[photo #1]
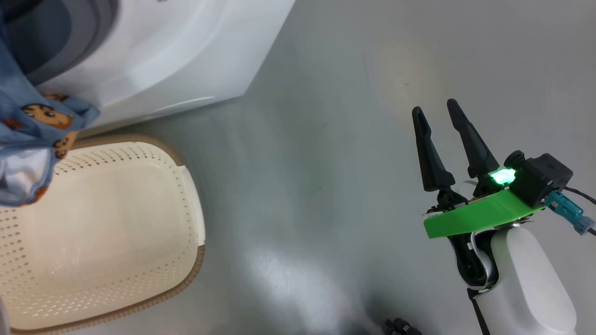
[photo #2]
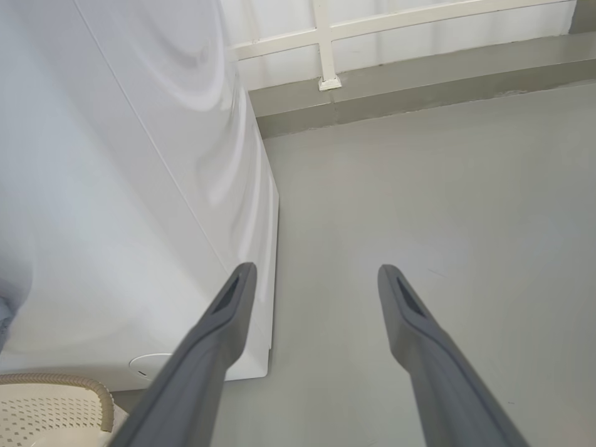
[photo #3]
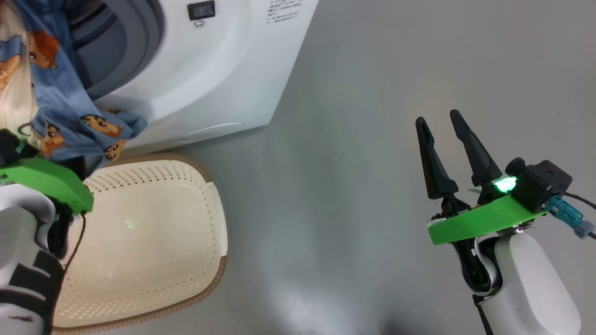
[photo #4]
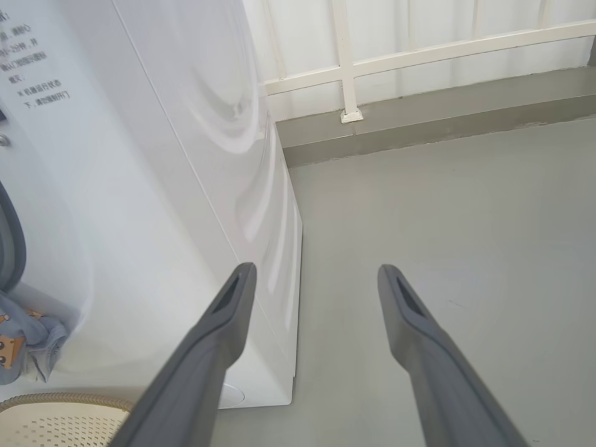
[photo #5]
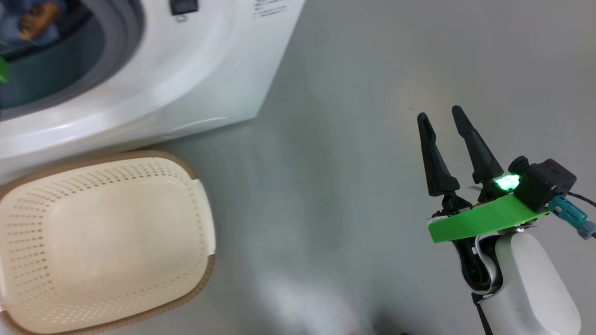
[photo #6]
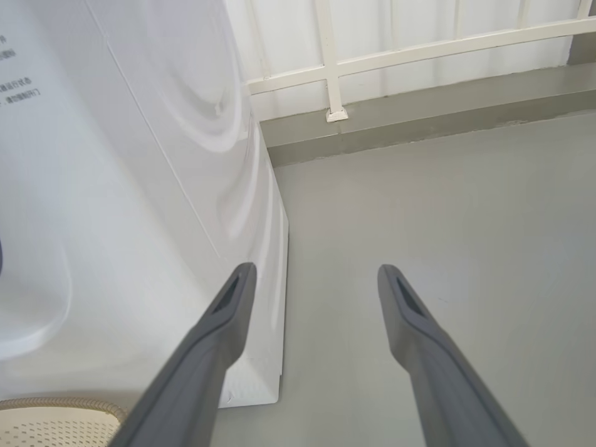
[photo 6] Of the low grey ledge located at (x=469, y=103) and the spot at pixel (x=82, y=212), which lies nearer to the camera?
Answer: the spot at pixel (x=82, y=212)
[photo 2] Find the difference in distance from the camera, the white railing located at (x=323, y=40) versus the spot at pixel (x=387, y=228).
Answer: around 25.1cm
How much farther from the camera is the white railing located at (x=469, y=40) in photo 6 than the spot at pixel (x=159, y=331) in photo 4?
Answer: 54.3cm
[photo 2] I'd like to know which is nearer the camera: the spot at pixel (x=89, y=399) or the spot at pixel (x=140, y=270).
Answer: the spot at pixel (x=140, y=270)
